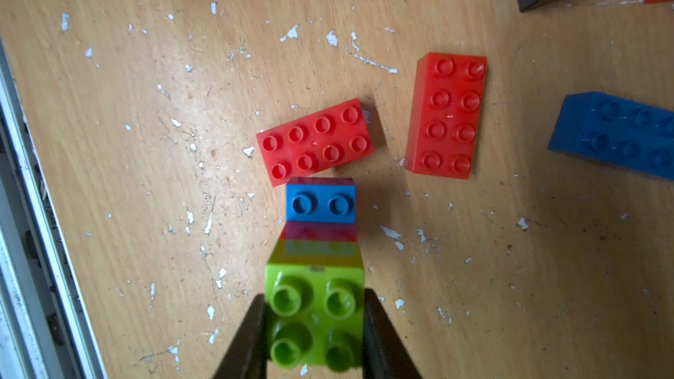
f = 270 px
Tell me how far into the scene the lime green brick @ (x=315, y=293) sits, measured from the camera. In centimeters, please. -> 8.0 cm or so.
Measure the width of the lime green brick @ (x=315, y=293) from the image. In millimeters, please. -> About 28 mm.
